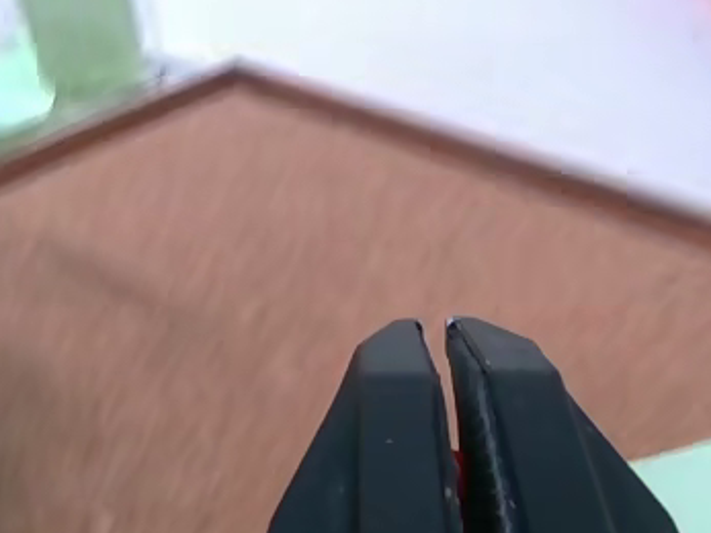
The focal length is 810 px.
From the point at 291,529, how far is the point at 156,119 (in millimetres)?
296

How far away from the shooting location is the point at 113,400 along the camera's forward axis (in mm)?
201

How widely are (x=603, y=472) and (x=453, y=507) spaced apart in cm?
1.6

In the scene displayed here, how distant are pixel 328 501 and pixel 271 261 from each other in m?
0.185

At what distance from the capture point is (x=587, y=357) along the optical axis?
0.207m

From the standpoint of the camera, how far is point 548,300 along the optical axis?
0.227 meters

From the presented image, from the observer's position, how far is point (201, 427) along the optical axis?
193 mm

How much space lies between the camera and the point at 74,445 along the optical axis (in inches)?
7.45

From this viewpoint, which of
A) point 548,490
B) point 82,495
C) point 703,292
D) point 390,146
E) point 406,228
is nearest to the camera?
point 548,490

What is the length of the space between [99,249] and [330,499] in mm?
209

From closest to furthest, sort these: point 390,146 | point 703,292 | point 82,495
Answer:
point 82,495
point 703,292
point 390,146

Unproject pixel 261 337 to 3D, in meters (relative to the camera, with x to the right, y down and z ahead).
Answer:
(-0.026, 0.019, 0.219)

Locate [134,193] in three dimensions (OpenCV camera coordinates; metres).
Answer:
(-0.080, -0.026, 0.287)

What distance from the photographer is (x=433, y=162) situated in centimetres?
29.6

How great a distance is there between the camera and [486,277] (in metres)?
0.237

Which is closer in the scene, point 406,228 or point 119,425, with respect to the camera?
point 119,425

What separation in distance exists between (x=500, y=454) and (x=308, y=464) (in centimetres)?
1.7

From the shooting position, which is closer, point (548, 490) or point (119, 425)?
point (548, 490)

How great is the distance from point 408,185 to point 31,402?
5.70 inches

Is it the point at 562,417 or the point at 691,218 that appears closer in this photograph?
the point at 562,417

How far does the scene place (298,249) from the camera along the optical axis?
0.831 ft

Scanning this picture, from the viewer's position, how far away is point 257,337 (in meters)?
0.219

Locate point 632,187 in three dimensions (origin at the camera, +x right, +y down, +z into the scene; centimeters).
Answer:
(9.2, -2.6, 26.4)
